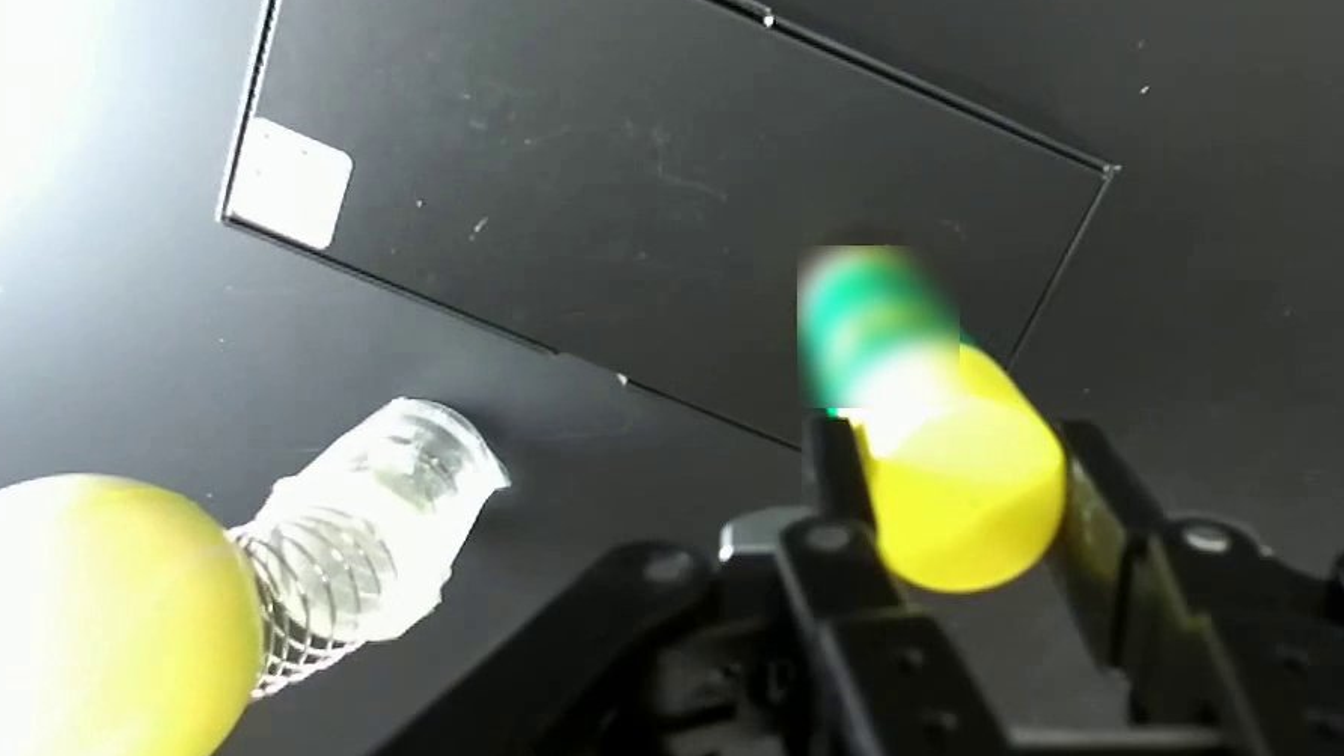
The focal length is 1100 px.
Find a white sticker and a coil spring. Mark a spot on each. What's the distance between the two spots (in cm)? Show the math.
White sticker: at (291, 179), depth ≈ 27.4 cm
Coil spring: at (315, 582), depth ≈ 28.7 cm
Gap in the image plane ≈ 10.2 cm
Depth gap = 28.7 − 27.4 = 1.3 cm
Distance = √(gap in the image plane² + depth gap²) = √(10.2² + 1.3²) = 10.3 cm
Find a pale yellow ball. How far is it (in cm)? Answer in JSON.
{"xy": [62, 651], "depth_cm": 22.0}
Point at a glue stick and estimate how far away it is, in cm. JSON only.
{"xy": [933, 432], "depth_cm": 16.0}
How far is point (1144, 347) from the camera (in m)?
0.356
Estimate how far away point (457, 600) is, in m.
0.410
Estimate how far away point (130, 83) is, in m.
0.348
